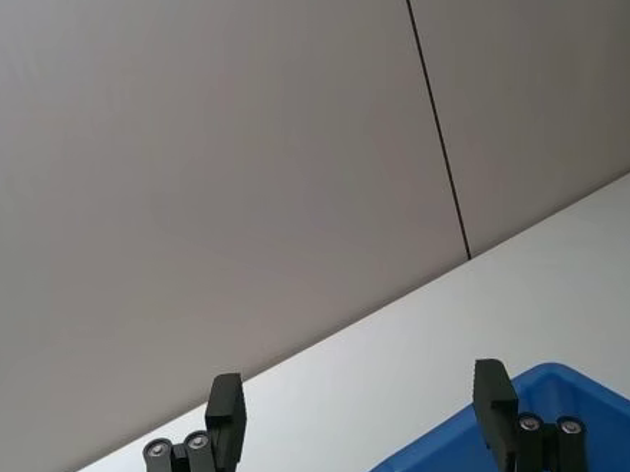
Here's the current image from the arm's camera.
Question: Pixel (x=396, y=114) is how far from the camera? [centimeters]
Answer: 57.5

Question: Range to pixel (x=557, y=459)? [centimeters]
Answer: 14.8

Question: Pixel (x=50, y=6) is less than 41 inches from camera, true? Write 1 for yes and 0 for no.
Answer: 1

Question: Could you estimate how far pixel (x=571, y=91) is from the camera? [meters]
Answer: 0.665

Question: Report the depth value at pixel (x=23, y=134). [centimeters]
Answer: 43.0

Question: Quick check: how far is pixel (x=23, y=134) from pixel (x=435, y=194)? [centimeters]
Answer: 40.2

